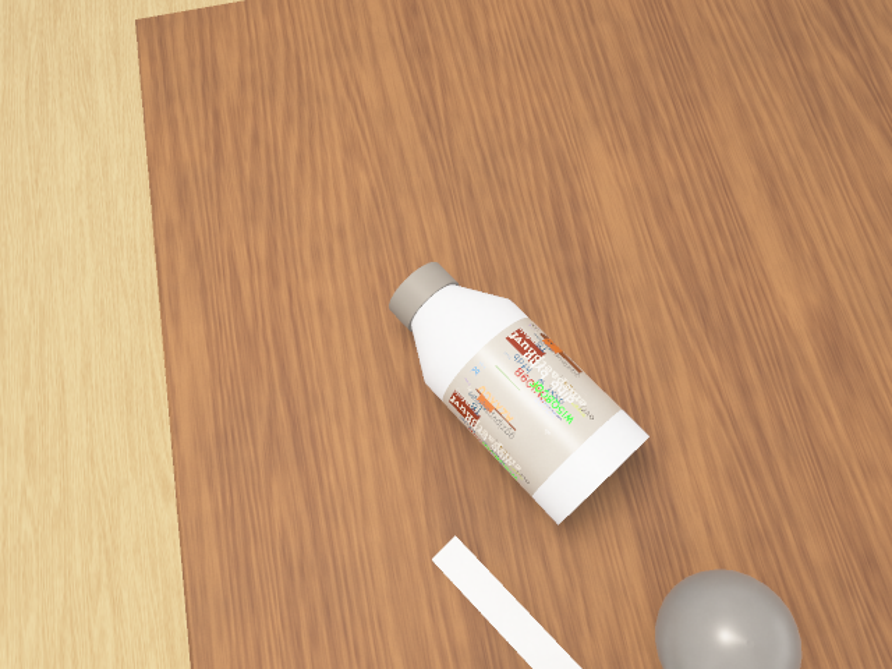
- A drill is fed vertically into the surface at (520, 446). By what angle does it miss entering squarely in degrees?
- 47°
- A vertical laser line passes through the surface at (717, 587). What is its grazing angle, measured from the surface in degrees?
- 39°
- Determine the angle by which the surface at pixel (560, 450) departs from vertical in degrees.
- 68°
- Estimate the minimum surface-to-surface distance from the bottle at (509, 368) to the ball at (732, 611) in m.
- 0.047 m
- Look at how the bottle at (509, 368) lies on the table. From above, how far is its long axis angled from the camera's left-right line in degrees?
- 48°
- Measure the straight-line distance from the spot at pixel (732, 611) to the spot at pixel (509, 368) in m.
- 0.117 m
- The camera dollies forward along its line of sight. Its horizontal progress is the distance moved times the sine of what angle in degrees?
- 20°
